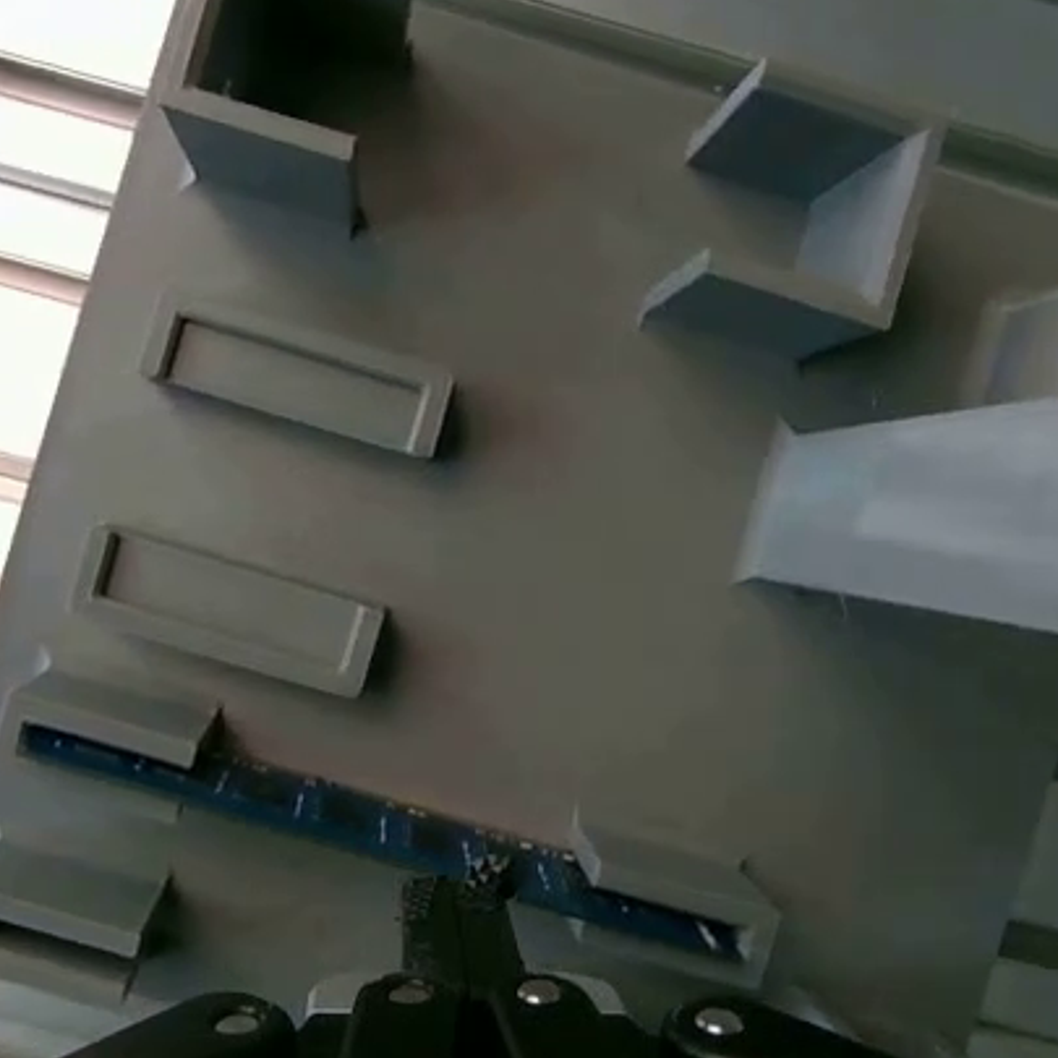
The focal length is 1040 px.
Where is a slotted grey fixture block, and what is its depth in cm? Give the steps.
Pixel: (842, 160)
Edges: (758, 346), (831, 87)
Size in the image = √((831 − 758)² + (346 − 87)²) = 269 px
True size ≈ 4.7 cm
Distance from the camera = focal length × true size ÷ size in the image = 1040 × 4.7 ÷ 269 = 18.2 cm
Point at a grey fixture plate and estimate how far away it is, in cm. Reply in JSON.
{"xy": [576, 657], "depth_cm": 20.9}
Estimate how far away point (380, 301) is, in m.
0.207
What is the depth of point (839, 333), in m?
0.179
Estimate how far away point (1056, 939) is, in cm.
22.1
